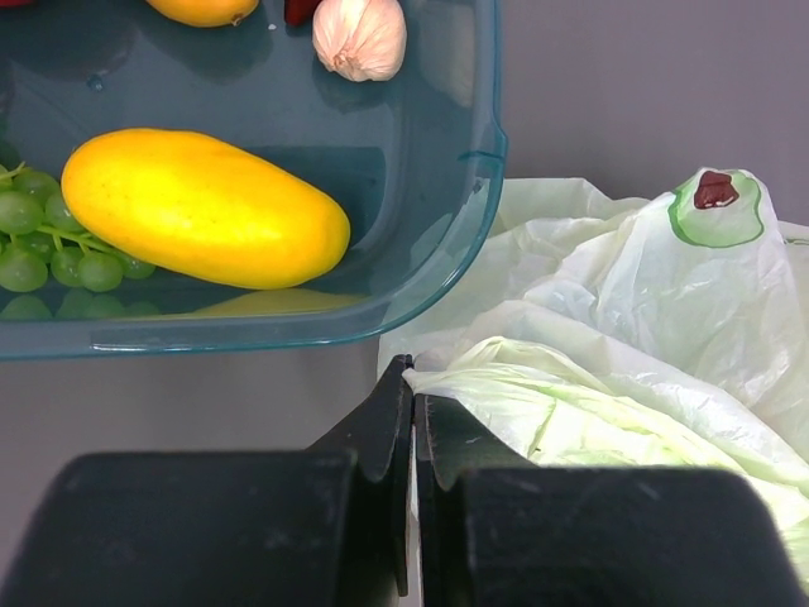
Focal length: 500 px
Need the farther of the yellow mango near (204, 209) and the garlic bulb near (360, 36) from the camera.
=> the garlic bulb
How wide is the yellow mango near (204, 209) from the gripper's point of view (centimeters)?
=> 6.0 cm
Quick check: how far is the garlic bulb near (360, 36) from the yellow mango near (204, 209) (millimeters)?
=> Roughly 111 mm.
